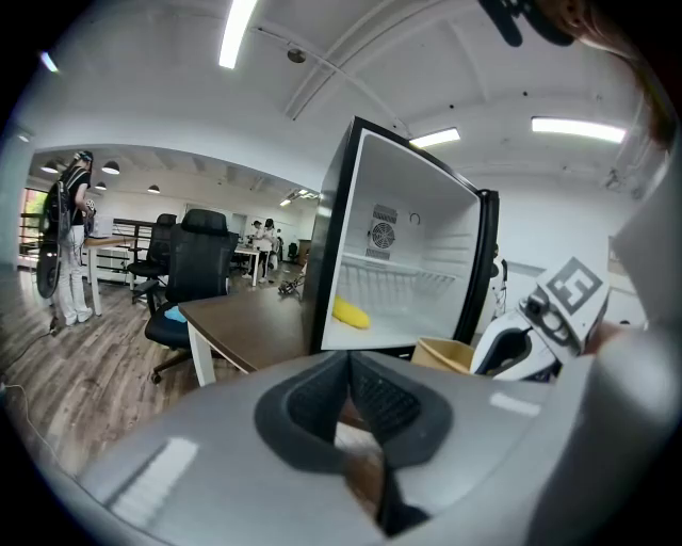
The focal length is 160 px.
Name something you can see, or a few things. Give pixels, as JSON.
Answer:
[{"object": "fridge", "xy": [410, 266]}]

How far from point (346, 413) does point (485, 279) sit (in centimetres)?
45.9

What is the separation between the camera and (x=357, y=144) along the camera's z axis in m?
0.243

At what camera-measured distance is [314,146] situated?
2805mm

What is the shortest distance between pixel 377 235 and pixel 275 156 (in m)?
3.137

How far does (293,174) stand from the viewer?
9.062 ft

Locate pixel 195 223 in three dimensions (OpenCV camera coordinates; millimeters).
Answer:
(-1074, -355, 903)

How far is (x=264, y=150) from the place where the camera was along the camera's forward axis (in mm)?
2331

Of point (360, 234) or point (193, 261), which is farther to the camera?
point (193, 261)

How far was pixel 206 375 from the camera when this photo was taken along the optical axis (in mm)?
416

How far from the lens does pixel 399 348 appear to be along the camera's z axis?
34.9 centimetres

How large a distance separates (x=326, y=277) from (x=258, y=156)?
3259 mm

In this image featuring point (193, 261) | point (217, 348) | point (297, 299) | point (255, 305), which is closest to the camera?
point (217, 348)

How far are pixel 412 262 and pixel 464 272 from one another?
192 millimetres

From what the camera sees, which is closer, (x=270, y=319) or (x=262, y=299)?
(x=270, y=319)

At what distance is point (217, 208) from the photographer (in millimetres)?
3737

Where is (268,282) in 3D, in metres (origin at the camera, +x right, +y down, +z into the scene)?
(-1.840, 0.248, 3.732)

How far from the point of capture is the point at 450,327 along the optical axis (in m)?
0.414
